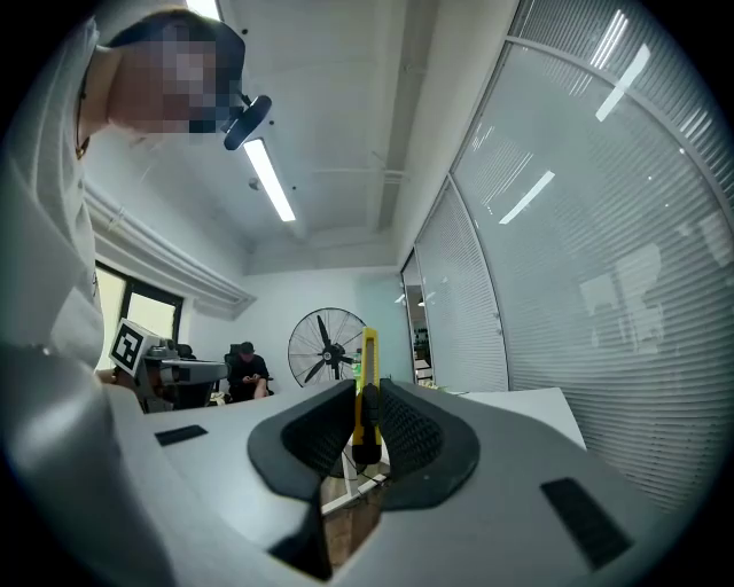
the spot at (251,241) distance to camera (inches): 133
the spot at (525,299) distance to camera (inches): 27
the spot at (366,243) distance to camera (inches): 140
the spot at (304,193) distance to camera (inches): 104
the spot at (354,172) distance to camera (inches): 95
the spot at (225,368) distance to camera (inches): 8
